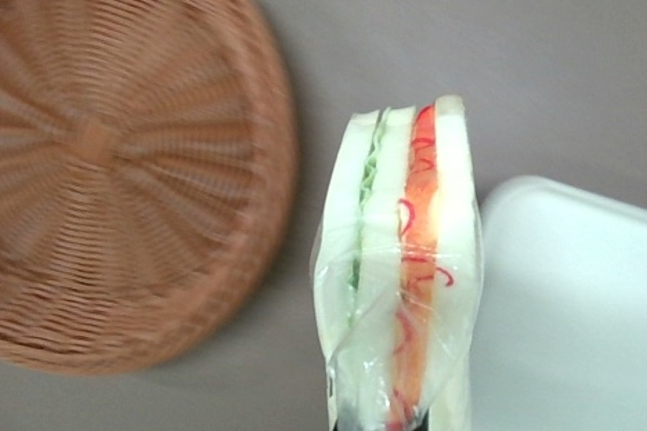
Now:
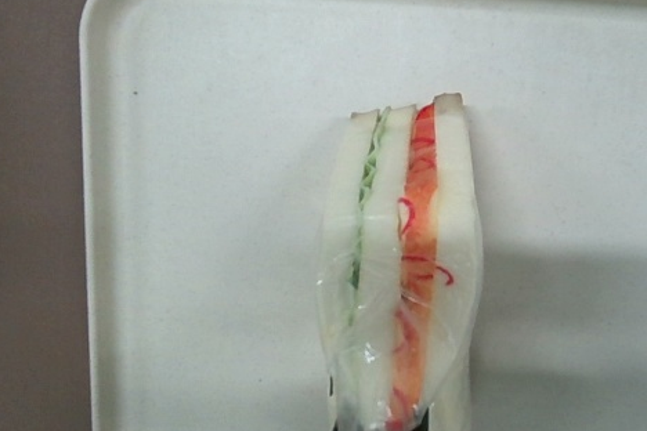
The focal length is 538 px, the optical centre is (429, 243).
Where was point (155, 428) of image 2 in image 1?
out of view
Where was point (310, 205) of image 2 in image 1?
[587, 337]
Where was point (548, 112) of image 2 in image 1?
out of view
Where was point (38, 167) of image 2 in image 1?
hidden
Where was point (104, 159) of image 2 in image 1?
hidden
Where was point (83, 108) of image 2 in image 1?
hidden
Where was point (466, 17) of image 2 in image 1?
out of view
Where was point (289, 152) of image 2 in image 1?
[584, 303]
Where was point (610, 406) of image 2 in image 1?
out of view
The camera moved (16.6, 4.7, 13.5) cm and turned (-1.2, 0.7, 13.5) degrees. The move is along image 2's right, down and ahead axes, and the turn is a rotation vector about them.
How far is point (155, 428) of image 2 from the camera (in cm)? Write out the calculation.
In image 1: out of view, so can't triangulate
Depth ~ 25.1 cm
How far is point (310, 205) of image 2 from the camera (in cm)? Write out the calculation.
In image 1: (587, 337)
Lens distortion: small
With the camera's turn undone = (587, 337) rotated by (1.2, -0.7, -13.5) degrees = (596, 287)
Shift in x = 596 - 310 = 286 px
Pixels from centre = 596 - 429 = 167 px
Depth = (focal length * move right - pixels from centre * move ahead) / shift = (538 * 16.6 - 167 * 13.5) / 286 = (8930.8 - 2254.5) / 286 = 6676.3 / 286 = 23.3 cm
